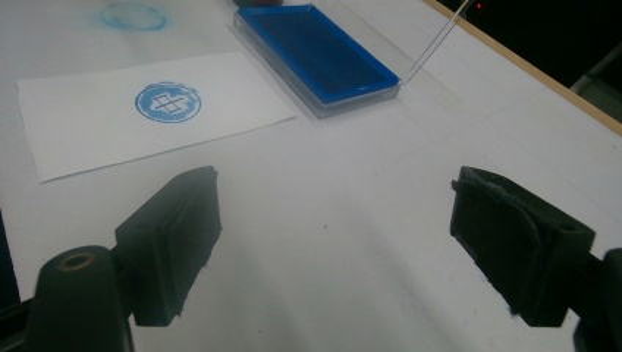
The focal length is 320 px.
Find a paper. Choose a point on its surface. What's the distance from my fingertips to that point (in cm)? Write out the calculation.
Where the fingertips would meet: at (335, 200), depth ≈ 11.2 cm
Paper: at (110, 118), depth ≈ 18.8 cm
Ahead = object depth - fingertip depth = 18.8 - 11.2 = 7.6 cm
Right of the fingertips ≈ -12.7 cm
Down from the fingertips ≈ -4.3 cm
Total distance = √(ahead² + right² + down²) = √(7.6² + (-12.7)² + (-4.3)²) = 15.4 cm
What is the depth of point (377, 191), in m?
0.204
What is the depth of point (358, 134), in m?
0.235
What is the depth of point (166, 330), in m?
0.128
